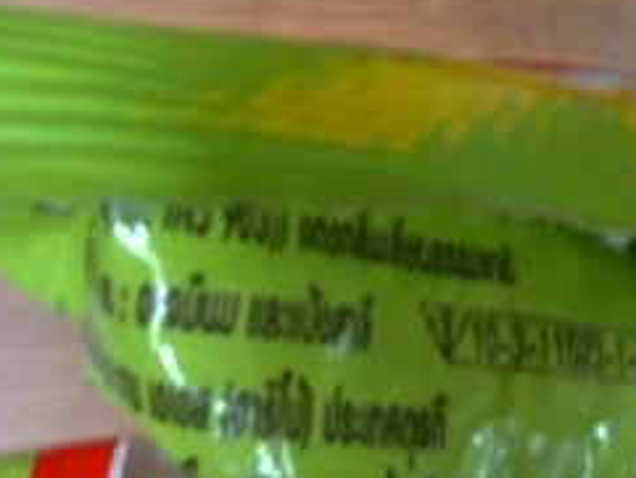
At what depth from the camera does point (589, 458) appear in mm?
58

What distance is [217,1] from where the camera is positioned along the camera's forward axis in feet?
0.809

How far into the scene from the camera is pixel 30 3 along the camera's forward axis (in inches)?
9.58

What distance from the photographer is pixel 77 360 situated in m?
0.275
